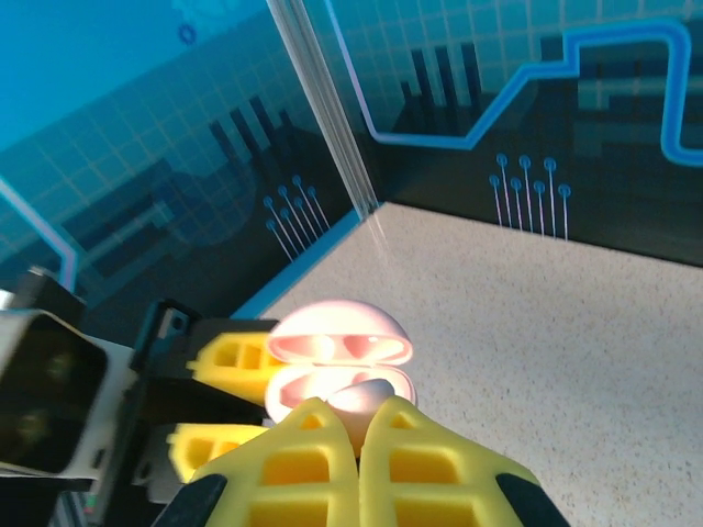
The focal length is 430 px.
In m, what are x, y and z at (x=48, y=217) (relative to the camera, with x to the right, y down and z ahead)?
(-0.419, -0.069, 0.587)

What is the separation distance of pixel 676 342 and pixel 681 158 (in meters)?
0.20

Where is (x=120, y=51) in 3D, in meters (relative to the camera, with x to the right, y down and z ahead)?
(-0.325, -0.303, 0.594)

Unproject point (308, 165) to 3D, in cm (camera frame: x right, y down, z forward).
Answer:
(-8.8, -20.2, 84.5)

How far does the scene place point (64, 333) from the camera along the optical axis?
0.14m

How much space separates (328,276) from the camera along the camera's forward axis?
0.79m

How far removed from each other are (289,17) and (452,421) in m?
0.68

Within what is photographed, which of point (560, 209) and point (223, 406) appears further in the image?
point (560, 209)

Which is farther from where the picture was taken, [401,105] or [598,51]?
[401,105]

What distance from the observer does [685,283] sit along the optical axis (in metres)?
0.52

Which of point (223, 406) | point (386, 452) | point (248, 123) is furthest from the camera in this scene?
point (248, 123)

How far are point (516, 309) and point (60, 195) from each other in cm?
64.6

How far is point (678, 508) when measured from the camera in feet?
1.20

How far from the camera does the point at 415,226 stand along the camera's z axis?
2.647 ft

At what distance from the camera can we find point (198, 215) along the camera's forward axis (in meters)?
0.73

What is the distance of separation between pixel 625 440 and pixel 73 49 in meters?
0.79

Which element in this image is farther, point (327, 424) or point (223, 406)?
point (223, 406)

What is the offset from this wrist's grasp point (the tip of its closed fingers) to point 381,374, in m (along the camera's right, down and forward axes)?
(0.008, 0.000, 0.045)

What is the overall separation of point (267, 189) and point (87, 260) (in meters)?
0.32

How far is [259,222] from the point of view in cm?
80.6

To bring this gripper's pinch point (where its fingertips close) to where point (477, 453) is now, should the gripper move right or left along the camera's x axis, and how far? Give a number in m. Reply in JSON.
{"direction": "right", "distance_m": 0.018}

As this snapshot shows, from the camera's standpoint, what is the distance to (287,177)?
0.82 m

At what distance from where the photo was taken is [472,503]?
0.188 feet

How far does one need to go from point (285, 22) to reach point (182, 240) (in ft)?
1.34

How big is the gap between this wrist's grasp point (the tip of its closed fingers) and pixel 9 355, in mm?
100

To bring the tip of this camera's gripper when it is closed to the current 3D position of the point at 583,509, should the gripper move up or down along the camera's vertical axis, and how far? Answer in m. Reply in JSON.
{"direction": "down", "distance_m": 0.185}

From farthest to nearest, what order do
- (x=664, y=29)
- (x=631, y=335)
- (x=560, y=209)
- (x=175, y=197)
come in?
1. (x=175, y=197)
2. (x=560, y=209)
3. (x=631, y=335)
4. (x=664, y=29)
